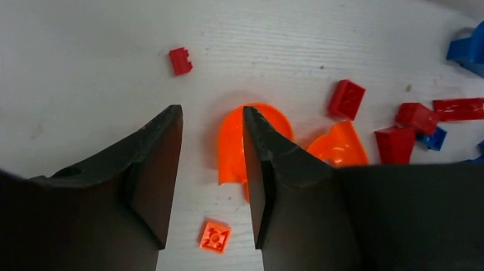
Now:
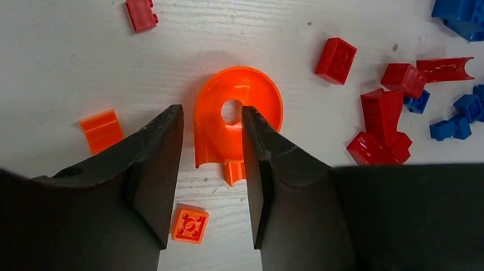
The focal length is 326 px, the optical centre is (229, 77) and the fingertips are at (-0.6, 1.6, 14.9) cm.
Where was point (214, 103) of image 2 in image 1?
[235, 132]
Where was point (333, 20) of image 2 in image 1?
[345, 64]
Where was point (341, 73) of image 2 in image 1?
[351, 110]
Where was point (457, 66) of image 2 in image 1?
[475, 106]
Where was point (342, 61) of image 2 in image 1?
[351, 100]
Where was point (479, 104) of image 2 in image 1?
out of view
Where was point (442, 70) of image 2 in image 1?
[457, 109]
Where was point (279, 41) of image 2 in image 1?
[294, 83]
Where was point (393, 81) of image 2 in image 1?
[404, 119]
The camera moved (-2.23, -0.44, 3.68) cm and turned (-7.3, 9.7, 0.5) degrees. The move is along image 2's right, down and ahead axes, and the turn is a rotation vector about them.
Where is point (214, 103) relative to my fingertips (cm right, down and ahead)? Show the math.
Same point in image 1: (235, 132)
Lens distortion: small
Without the rotation = (235, 132) rotated by (7.3, -9.7, -0.5) degrees = (180, 90)
Shift in x = 180 − 214 = -34 px
Pixels from centre = 180 − 229 = -49 px
Depth = (focal length × move right − pixels from centre × move ahead) ÷ shift = (326 × (-2.23) − (-49) × 3.68) ÷ (-34) = (-726.98 − (-180.32)) ÷ (-34) = -546.66 ÷ (-34) = 16.1 cm
Right of the camera = (x − centre x) × depth ÷ focal length = (214 − 229) × 16.1 ÷ 326 = -0.7 cm
Down from the camera = (y − centre y) × depth ÷ focal length = (103 − 77) × 16.1 ÷ 326 = 1.3 cm
Offset = (right, down, depth) − fingertips = (-0.7, 1.3, 16.1) − (-0.6, 1.6, 14.9) = (-0.1, -0.3, 1.2) cm
Between the fingers? maybe
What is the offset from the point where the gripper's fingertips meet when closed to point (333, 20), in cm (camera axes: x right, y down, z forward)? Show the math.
Same point in image 1: (345, 64)
Lens distortion: small
Without the rotation = (345, 64) rotated by (7.3, -9.7, -0.5) degrees = (287, 23)
Shift in x = 287 − 333 = -46 px
Pixels from centre = 287 − 229 = 58 px
Depth = (focal length × move right − pixels from centre × move ahead) ÷ shift = (326 × (-2.23) − 58 × 3.68) ÷ (-46) = (-726.98 − 213.44) ÷ (-46) = -940.42 ÷ (-46) = 20.4 cm
Right of the camera = (x − centre x) × depth ÷ focal length = (333 − 229) × 20.4 ÷ 326 = 6.5 cm
Down from the camera = (y − centre y) × depth ÷ focal length = (20 − 77) × 20.4 ÷ 326 = -3.6 cm
Offset = (right, down, depth) − fingertips = (6.5, -3.6, 20.4) − (-0.6, 1.6, 14.9) = (7.1, -5.2, 5.5) cm
Between the fingers? no
